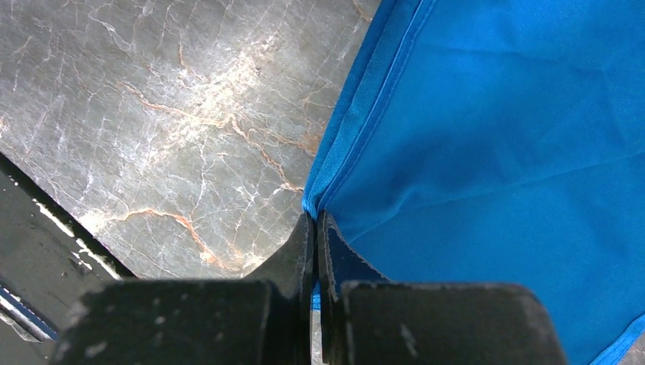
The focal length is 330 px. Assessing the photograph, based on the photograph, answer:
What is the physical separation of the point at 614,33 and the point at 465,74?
0.075 metres

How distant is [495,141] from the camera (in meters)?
0.176

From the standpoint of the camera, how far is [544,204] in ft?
0.598

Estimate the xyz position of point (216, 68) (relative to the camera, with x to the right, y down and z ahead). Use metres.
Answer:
(-0.056, -0.062, 0.175)

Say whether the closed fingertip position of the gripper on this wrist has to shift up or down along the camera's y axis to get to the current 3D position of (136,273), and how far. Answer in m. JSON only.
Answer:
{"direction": "down", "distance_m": 0.038}

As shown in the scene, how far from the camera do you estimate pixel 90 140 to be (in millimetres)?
184

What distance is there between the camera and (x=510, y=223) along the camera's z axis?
0.607ft

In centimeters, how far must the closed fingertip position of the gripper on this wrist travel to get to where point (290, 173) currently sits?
4.6

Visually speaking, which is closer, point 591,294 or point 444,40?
point 444,40

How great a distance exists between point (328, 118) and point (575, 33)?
0.132m

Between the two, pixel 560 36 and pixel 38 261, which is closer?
pixel 560 36

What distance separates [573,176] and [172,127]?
0.731ft

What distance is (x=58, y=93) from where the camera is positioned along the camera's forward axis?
7.03 inches

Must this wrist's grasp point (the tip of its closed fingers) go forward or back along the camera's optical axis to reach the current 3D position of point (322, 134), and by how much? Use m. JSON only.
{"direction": "forward", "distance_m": 0.033}

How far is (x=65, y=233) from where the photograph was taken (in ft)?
0.639

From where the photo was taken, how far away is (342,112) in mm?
175

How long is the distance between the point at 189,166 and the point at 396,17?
137mm

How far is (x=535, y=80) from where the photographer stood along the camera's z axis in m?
0.170

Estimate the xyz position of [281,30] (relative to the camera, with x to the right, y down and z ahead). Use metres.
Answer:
(-0.020, -0.080, 0.171)

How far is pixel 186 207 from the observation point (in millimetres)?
192

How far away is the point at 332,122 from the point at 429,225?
79mm

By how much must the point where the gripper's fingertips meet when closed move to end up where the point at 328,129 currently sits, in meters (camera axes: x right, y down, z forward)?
(0.006, -0.046, 0.028)

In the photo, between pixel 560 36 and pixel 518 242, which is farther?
pixel 518 242

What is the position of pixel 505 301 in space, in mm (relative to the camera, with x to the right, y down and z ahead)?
(19, 12, 33)

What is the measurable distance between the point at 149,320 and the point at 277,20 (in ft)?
0.556
